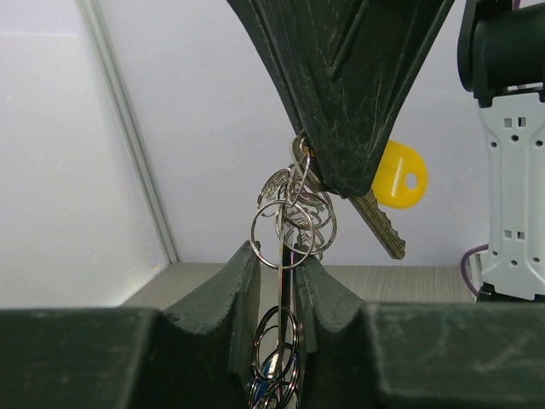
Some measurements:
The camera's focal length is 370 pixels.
more distant of the point at (x=369, y=91) / the point at (x=57, y=86)	The point at (x=57, y=86)
the point at (x=226, y=26) depth	71.8 cm
distance camera to the point at (x=174, y=36)	76.9 cm
the point at (x=103, y=73) to the point at (x=168, y=287) dist	51.3 cm
